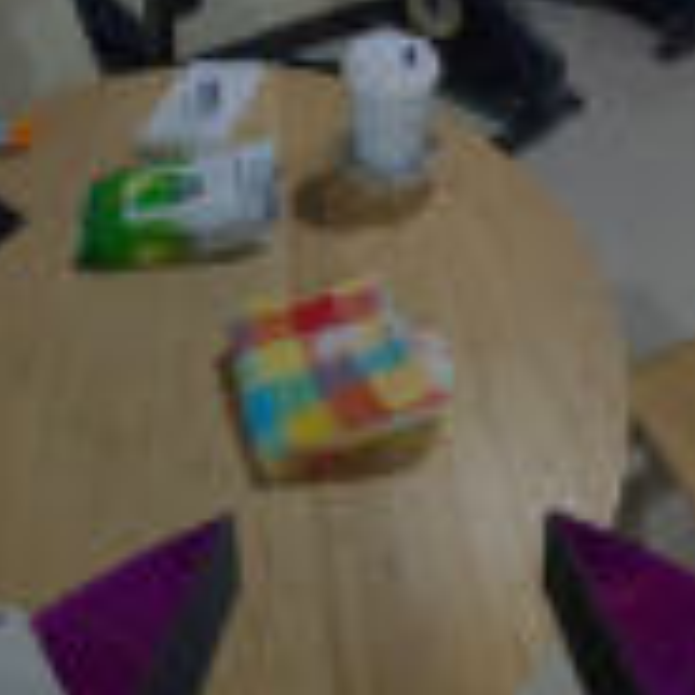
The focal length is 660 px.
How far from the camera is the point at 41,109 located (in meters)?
0.81

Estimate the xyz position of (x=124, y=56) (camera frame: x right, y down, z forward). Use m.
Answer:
(-0.539, -0.670, 1.392)

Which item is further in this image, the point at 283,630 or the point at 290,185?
the point at 290,185

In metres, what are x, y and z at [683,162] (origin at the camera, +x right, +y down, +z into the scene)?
(1.172, -0.628, 2.034)

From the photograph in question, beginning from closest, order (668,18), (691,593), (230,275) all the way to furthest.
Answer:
(691,593)
(230,275)
(668,18)

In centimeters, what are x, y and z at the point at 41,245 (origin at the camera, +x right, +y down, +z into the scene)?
(-32.0, -9.8, 63.1)

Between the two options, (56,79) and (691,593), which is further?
(56,79)

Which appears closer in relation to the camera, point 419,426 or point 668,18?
point 419,426

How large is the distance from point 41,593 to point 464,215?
20.21 inches

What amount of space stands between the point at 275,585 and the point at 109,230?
1.194 ft

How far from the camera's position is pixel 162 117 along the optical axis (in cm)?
72.4

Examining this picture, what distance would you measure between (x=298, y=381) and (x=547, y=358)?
0.695 ft

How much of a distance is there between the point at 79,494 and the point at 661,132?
234.5cm

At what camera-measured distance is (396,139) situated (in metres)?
0.60

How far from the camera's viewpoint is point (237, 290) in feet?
1.92

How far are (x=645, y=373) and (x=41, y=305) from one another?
824 millimetres

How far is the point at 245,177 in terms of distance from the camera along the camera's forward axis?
2.031 feet

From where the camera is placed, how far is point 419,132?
1.986ft

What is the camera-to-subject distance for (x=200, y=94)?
2.467ft

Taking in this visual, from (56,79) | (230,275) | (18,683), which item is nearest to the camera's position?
(18,683)

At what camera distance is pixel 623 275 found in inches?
67.67

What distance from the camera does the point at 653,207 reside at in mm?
1896

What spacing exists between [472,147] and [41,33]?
70.72 inches
